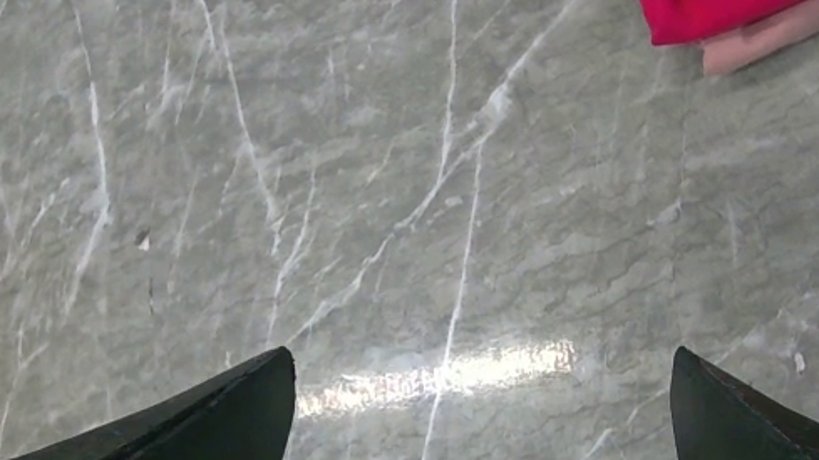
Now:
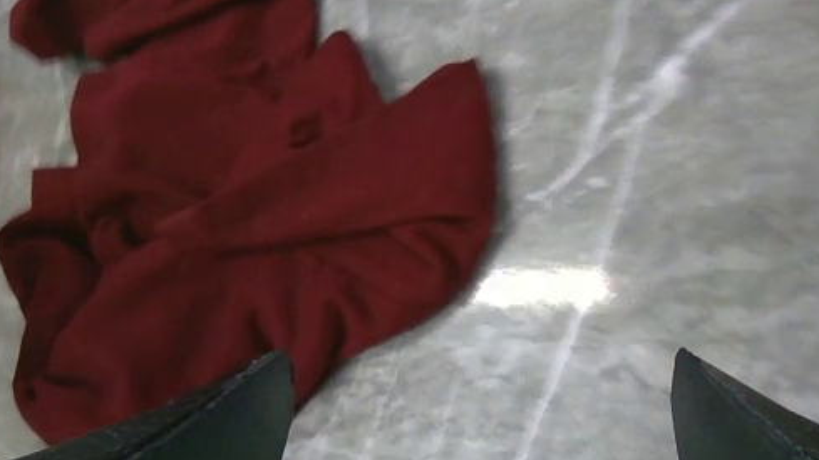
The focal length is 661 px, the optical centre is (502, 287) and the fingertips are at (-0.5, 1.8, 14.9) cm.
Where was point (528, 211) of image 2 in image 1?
[398, 238]
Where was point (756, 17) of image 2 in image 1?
[559, 42]
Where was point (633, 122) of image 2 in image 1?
[474, 145]
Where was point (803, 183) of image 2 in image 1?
[619, 168]
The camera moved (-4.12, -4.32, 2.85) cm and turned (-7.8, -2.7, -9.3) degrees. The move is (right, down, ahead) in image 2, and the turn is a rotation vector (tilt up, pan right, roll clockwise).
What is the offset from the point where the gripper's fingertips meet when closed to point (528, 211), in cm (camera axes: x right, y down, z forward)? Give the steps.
Same point in image 1: (398, 238)
Lens distortion: small
With the camera's turn undone = (398, 238) rotated by (7.8, 2.7, 9.3) degrees = (445, 133)
Shift in x = 445 - 528 = -83 px
Pixels from centre = 445 - 502 = -57 px
Depth = (focal length * move right - pixels from centre * move ahead) / shift = (661 * (-4.12) - (-57) * 2.85) / (-83) = (-2723.32 - (-162.45)) / (-83) = -2560.87 / (-83) = 30.9 cm
Right of the camera = (x - centre x) * depth / focal length = (528 - 502) * 30.9 / 661 = 1.2 cm
Down from the camera = (y - centre y) * depth / focal length = (211 - 287) * 30.9 / 661 = -3.6 cm
From the fingertips = (right, down, depth) - fingertips = (1.2, -3.6, 30.9) - (-0.5, 1.8, 14.9) = (1.7, -5.4, 16.0) cm
If I closed now, would that point be between the fingertips? no
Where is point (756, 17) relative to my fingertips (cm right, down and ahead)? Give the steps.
Same point in image 1: (559, 42)
Lens distortion: small
With the camera's turn undone = (559, 42) rotated by (7.8, 2.7, 9.3) degrees = (644, -52)
Shift in x = 644 - 756 = -112 px
Pixels from centre = 644 - 502 = 142 px
Depth = (focal length * move right - pixels from centre * move ahead) / shift = (661 * (-4.12) - 142 * 2.85) / (-112) = (-2723.32 - 404.7) / (-112) = -3128.02 / (-112) = 27.9 cm
Right of the camera = (x - centre x) * depth / focal length = (756 - 502) * 27.9 / 661 = 10.7 cm
Down from the camera = (y - centre y) * depth / focal length = (17 - 287) * 27.9 / 661 = -11.4 cm
From the fingertips = (right, down, depth) - fingertips = (10.7, -11.4, 27.9) - (-0.5, 1.8, 14.9) = (11.2, -13.2, 13.0) cm
If I closed now, would that point be between the fingertips? no
